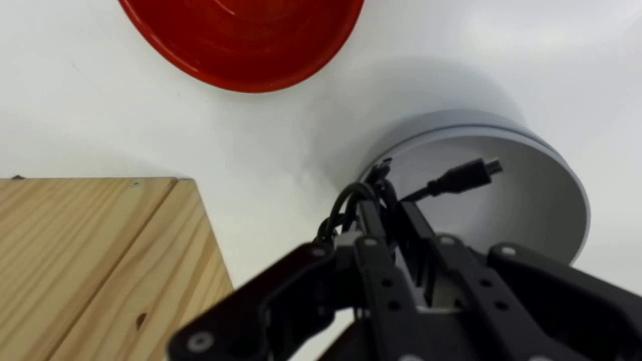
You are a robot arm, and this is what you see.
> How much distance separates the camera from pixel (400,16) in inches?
10.6 inches
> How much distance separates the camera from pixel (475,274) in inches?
3.9 inches
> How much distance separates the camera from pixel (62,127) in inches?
14.6 inches
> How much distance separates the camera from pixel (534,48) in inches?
10.6 inches
